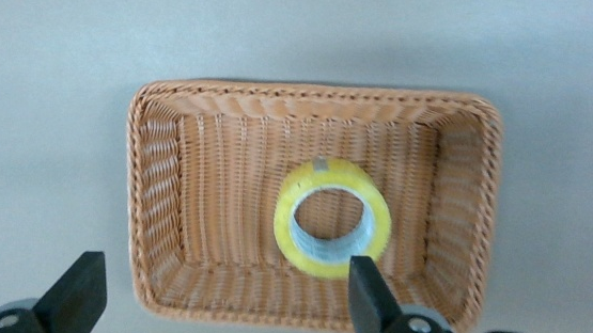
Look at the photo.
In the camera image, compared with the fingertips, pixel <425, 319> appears lower.
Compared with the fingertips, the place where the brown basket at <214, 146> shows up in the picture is higher.
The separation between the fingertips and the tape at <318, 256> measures 27.5cm.
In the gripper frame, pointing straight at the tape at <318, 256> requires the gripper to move down.
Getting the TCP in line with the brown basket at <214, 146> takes 3.4cm to the left and 1.0cm up.
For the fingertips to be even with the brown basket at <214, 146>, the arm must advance 28.8cm.
